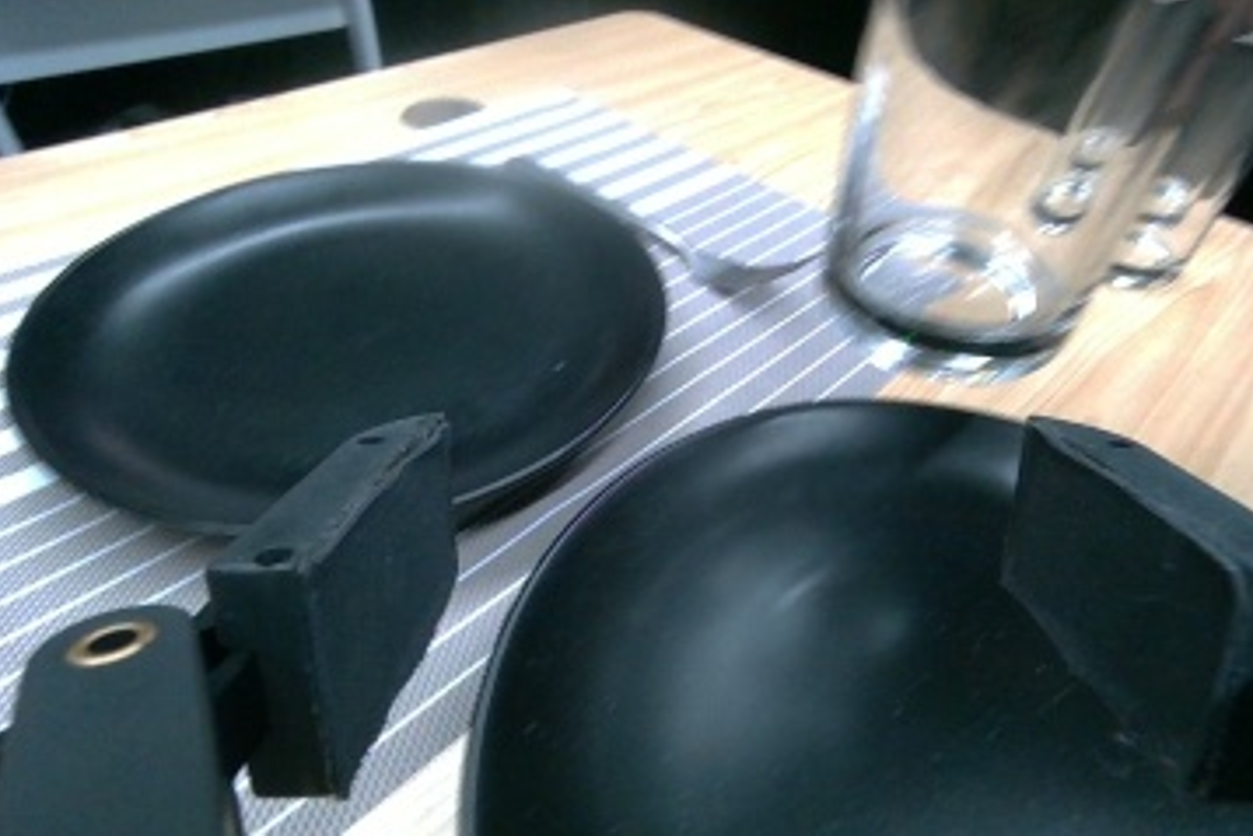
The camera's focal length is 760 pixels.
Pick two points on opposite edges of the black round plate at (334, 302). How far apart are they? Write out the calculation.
Physical size ≈ 20.2 cm
Opposite edges: (7, 365), (663, 325)
Apparent size = √((663 - 7)² + (365 - 325)²) = 657 px
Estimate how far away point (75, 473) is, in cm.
20.1
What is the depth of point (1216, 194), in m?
0.321
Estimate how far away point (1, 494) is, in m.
0.226
